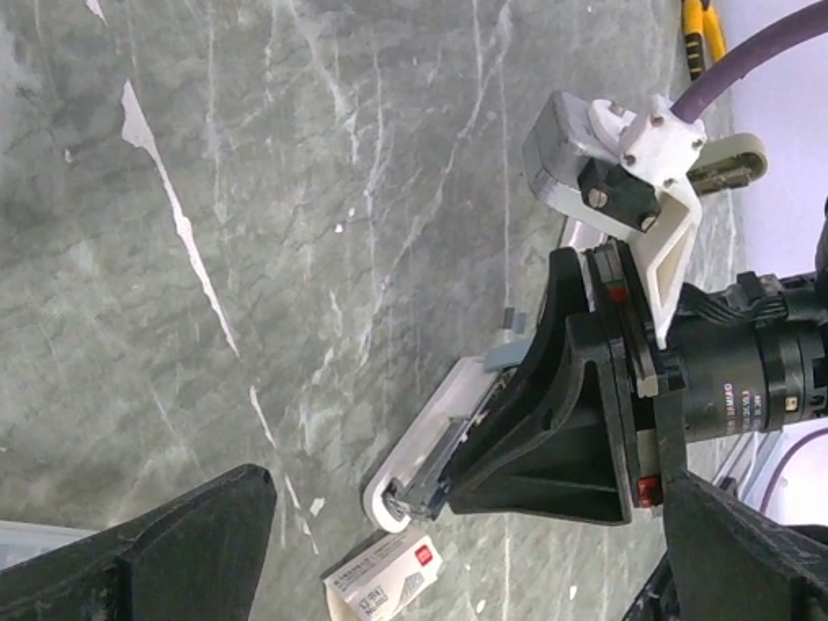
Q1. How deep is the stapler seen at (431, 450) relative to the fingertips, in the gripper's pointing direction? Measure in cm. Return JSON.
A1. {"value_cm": 12.4}

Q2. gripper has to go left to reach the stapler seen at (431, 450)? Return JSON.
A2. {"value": true}

